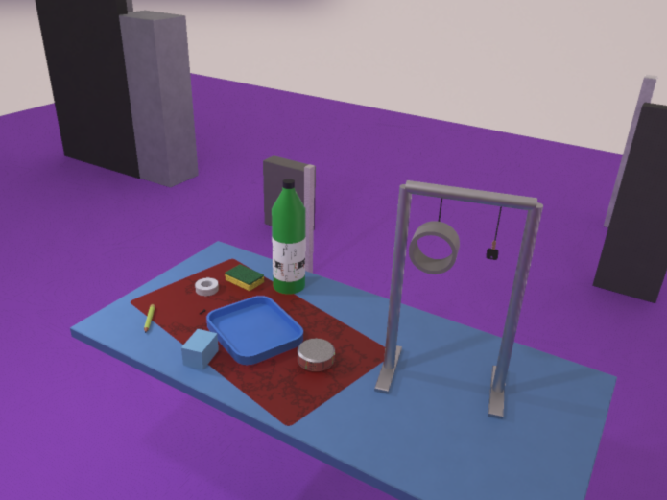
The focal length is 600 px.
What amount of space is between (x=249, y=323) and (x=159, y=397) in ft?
3.391

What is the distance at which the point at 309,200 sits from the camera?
9.592ft

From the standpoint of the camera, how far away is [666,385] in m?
2.485

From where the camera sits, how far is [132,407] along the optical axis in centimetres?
228.2

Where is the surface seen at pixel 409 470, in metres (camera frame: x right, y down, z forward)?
(0.140, 0.409, 1.113)

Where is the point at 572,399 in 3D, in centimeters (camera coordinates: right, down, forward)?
(51.6, 32.3, 129.4)

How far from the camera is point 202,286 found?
1.608 meters

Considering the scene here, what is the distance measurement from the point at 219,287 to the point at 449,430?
29.36 inches

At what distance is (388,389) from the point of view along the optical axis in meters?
1.289

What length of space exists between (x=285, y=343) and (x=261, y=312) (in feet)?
0.558

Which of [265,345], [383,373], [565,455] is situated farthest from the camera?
[265,345]

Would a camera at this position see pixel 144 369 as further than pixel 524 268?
Yes

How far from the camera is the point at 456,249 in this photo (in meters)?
1.126

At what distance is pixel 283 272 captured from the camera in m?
1.590

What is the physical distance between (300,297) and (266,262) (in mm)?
211

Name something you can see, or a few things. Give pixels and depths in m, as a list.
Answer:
- can [316, 355]: 1.342 m
- sponge [244, 277]: 1.641 m
- bottle [288, 241]: 1.544 m

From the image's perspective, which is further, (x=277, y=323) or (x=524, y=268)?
(x=277, y=323)

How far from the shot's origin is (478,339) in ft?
4.831
